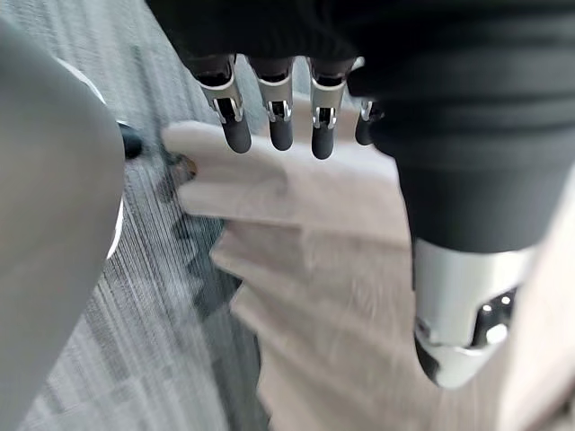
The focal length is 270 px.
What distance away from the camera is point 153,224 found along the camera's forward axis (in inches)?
24.28

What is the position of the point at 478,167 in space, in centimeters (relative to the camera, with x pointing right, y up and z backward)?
(3.8, 1.2, -5.7)

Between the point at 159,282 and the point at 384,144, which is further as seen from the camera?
the point at 159,282

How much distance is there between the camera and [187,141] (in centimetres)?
53.7

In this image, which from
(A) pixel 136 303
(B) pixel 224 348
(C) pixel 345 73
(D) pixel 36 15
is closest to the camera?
(C) pixel 345 73

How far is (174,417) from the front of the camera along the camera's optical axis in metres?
0.742

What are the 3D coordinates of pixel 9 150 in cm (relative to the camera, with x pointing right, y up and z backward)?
(-15.2, 3.9, -14.3)

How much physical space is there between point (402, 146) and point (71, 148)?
0.207 m

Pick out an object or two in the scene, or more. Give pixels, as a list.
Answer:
- beige bed skirt (315, 269)

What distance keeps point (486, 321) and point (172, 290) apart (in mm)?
703

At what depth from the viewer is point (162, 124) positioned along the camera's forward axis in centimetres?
58.8

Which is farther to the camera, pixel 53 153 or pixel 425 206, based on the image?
pixel 53 153

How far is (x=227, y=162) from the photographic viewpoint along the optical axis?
0.501m

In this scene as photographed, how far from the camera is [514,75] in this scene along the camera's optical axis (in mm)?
48

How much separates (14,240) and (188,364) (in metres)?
0.701

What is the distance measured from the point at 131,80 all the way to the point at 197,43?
1.950 feet

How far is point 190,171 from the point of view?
0.633 meters

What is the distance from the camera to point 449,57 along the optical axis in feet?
0.162
